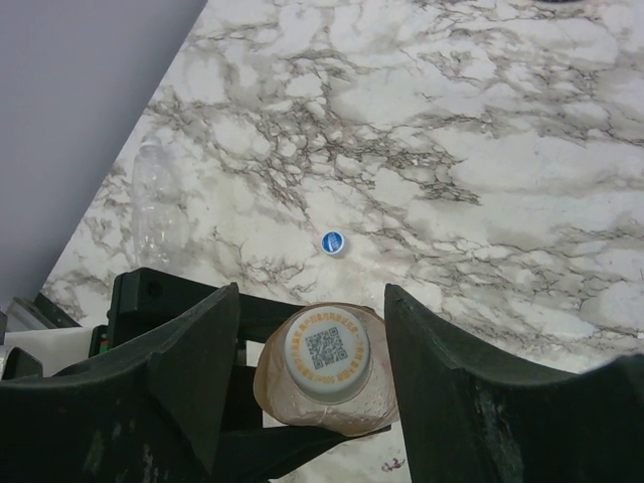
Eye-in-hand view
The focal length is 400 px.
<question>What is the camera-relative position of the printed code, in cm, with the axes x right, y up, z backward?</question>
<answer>0.0, -3.4, -13.2</answer>
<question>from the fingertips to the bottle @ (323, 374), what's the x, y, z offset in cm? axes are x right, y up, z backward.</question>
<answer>0.5, -2.3, 2.1</answer>
